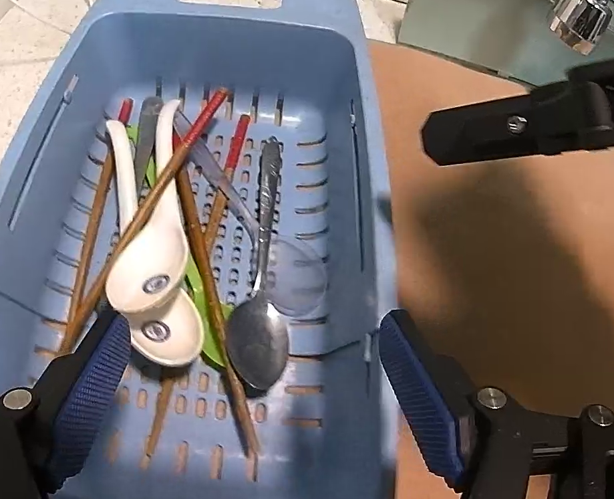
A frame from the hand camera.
Which is nearest the camera out of the point at [77, 231] and the point at [103, 327]? Answer: The point at [103, 327] is in front.
Which of these two is further from the camera: the point at [542, 126], the point at [114, 255]? Answer: The point at [114, 255], it's more distant.
Give me the range from the camera to the point at [391, 57]. Measure in centimeters. Answer: Depth: 31.6cm.
What distance is there between the point at [77, 231] and the point at [356, 214]? Measure in centimeters. Answer: Approximately 15.8cm.
Estimate the camera's range to the point at [326, 164]. Measure in centimeters. Answer: 26.4cm.
